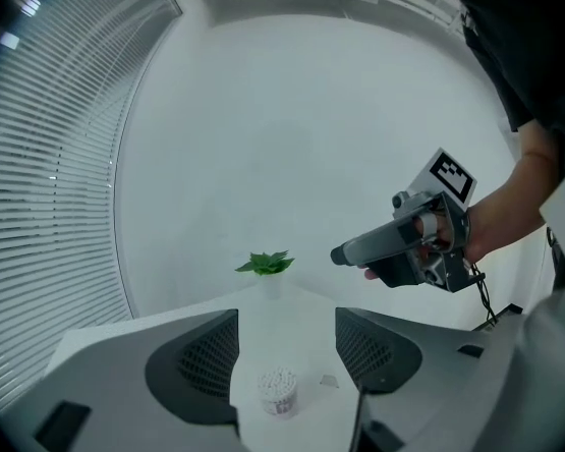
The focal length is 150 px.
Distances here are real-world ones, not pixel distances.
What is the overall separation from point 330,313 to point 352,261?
1.114ft

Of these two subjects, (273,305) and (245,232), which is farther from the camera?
(245,232)

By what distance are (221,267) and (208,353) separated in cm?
71.9

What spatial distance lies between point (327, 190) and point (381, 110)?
569 mm

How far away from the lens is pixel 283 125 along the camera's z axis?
66.3 cm

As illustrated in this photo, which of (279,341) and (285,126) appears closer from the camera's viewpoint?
(279,341)

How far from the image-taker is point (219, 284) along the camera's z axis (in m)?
0.71

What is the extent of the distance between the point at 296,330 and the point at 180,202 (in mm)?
750

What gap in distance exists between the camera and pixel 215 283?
2.339ft

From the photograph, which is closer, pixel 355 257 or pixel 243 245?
pixel 355 257

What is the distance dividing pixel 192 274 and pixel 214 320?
31.31 inches

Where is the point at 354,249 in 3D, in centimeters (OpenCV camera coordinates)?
(7.4, 2.4, 14.6)

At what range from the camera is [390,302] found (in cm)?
62.2

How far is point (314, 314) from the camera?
1.336 ft

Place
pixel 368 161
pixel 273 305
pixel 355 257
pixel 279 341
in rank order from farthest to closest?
1. pixel 368 161
2. pixel 273 305
3. pixel 279 341
4. pixel 355 257

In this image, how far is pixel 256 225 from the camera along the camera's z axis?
69.6 centimetres

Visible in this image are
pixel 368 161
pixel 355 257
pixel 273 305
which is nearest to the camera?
pixel 355 257

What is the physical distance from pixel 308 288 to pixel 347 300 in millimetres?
212

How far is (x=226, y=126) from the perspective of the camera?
67.6 cm

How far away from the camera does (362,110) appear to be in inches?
24.79

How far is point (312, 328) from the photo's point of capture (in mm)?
347

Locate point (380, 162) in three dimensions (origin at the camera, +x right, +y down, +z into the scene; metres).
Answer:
(0.473, -0.319, 0.640)

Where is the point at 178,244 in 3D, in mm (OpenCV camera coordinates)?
(-521, 89, 694)
